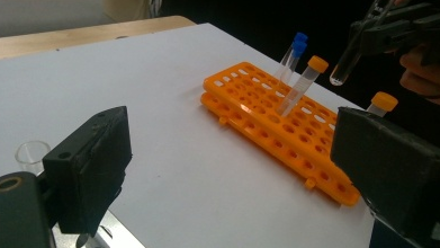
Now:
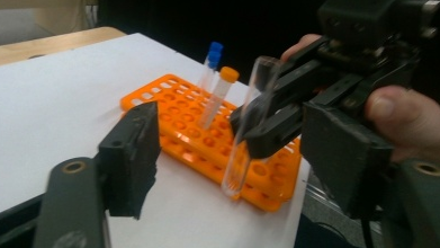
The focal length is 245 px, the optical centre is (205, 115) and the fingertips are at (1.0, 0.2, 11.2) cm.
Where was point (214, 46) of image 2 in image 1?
[299, 36]
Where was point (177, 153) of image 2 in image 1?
[254, 136]
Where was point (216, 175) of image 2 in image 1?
[291, 161]
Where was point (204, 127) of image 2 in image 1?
[282, 115]
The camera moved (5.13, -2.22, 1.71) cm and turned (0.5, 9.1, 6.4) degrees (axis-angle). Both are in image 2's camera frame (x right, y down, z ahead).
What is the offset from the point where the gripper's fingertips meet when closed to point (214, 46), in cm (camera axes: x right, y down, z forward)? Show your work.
Same point in image 1: (299, 36)
Lens distortion: small
Corrected for the turn = (299, 36) rotated by (-0.5, -9.1, -6.4) degrees = (248, 34)
Shift in x = 248 - 214 = 34 px
Pixels from centre = 248 - 205 = 43 px
Depth = (focal length * move right - pixels from centre * move ahead) / shift = (245 * 5.13 - 43 * 1.71) / 34 = (1256.85 - 73.53) / 34 = 1183.32 / 34 = 34.8 cm
Right of the camera = (x - centre x) * depth / focal length = (214 - 205) * 34.8 / 245 = 1.3 cm
Down from the camera = (y - centre y) * depth / focal length = (46 - 115) * 34.8 / 245 = -9.8 cm
Offset = (right, down, depth) - fingertips = (1.3, -9.8, 34.8) - (1.0, 0.2, 11.2) = (0.3, -10.0, 23.6) cm
Would closing now pinch that exact spot? no
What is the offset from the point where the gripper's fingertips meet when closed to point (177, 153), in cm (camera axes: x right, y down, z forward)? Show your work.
Same point in image 1: (254, 136)
Lens distortion: small
Corrected for the turn = (254, 136) rotated by (-0.5, -9.1, -6.4) degrees = (217, 134)
Shift in x = 217 - 177 = 40 px
Pixels from centre = 217 - 205 = 12 px
Depth = (focal length * move right - pixels from centre * move ahead) / shift = (245 * 5.13 - 12 * 1.71) / 40 = (1256.85 - 20.52) / 40 = 1236.33 / 40 = 30.9 cm
Right of the camera = (x - centre x) * depth / focal length = (177 - 205) * 30.9 / 245 = -3.5 cm
Down from the camera = (y - centre y) * depth / focal length = (153 - 115) * 30.9 / 245 = 4.8 cm
Offset = (right, down, depth) - fingertips = (-3.5, 4.8, 30.9) - (1.0, 0.2, 11.2) = (-4.5, 4.6, 19.7) cm
Would closing now pinch that exact spot? no
